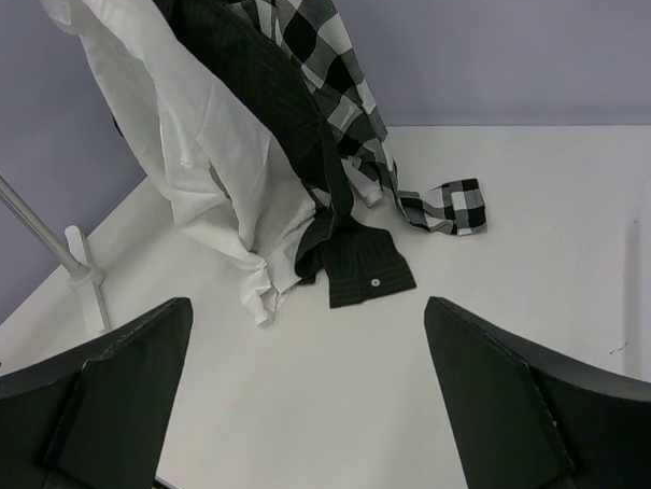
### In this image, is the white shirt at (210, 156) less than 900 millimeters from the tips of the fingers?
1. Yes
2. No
1

